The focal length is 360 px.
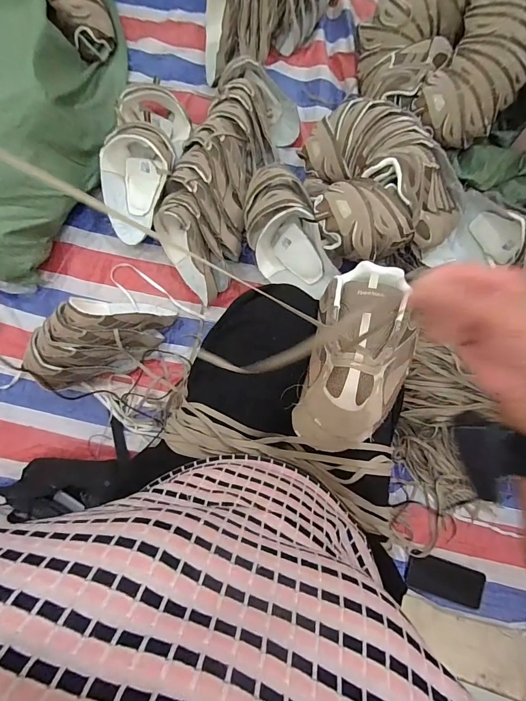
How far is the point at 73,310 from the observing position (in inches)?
29.07

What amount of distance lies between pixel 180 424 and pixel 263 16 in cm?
98.7

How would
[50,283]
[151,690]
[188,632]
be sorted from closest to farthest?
[151,690], [188,632], [50,283]

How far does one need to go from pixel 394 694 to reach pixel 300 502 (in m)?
0.18

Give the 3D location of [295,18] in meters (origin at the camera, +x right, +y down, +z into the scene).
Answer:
(0.081, -0.821, 0.885)

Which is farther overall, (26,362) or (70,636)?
(26,362)

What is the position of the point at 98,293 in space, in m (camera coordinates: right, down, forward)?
(-0.408, -0.141, 0.889)

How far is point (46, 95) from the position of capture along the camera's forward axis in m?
0.71

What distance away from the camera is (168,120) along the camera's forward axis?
903mm

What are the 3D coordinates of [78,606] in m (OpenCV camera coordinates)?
(-0.091, 0.127, 0.177)

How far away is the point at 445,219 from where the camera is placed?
0.76 m

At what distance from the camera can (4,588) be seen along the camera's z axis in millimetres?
179

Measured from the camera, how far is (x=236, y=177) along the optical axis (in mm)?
808

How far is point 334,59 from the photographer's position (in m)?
0.93

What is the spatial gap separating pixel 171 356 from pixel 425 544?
71.6 cm

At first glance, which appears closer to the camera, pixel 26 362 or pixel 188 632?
pixel 188 632

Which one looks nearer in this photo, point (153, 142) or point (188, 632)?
point (188, 632)

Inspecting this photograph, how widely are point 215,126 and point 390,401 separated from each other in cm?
68.7

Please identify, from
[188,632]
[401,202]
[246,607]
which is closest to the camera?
[188,632]

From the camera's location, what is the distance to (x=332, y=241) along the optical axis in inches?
27.29

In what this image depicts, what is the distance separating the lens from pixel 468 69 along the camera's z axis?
747mm

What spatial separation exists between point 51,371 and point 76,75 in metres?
0.68

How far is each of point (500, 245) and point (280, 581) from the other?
0.87m
